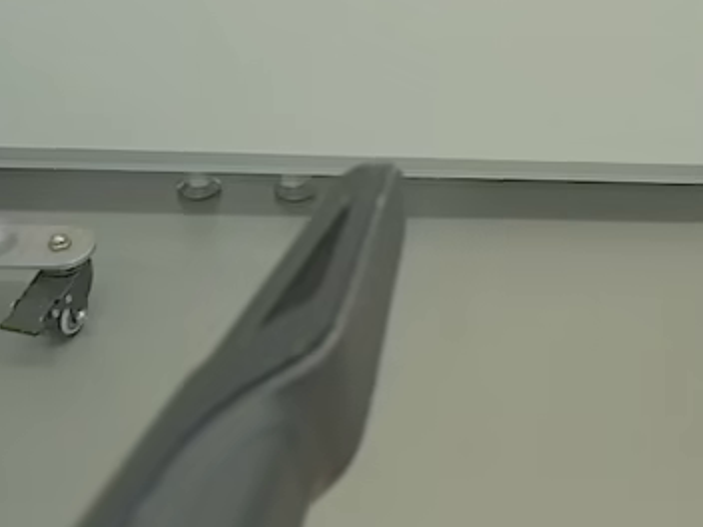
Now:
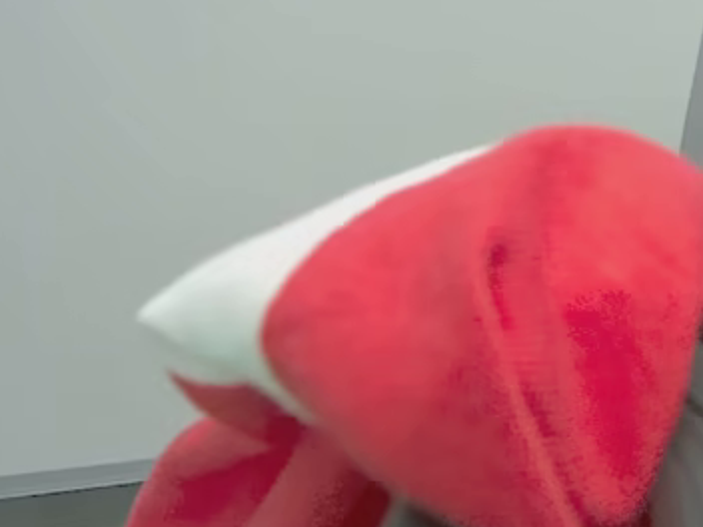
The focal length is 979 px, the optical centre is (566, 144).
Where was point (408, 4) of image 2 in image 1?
out of view
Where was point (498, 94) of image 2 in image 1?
out of view
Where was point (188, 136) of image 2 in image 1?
out of view
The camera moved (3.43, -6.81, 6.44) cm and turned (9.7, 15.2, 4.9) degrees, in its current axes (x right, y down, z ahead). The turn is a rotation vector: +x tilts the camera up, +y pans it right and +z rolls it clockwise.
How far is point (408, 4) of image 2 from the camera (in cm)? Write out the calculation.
Same point in image 1: out of view, so can't triangulate
Depth by eye ≈ 68.7 cm
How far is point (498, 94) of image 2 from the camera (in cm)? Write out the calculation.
Same point in image 1: out of view, so can't triangulate
Depth by eye ≈ 74.0 cm
